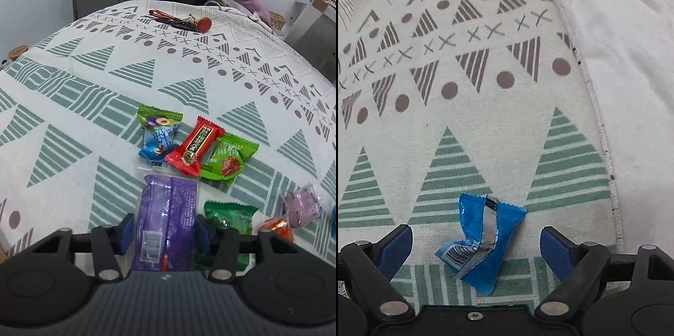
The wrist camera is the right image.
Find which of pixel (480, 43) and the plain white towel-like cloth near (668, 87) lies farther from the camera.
pixel (480, 43)
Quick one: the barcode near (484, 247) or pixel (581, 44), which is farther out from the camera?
pixel (581, 44)
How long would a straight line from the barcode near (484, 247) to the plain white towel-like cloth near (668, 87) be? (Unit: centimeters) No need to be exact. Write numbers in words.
nineteen centimetres
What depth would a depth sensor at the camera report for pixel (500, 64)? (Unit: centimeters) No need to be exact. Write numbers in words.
twenty-two centimetres
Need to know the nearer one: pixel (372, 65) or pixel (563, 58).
pixel (563, 58)
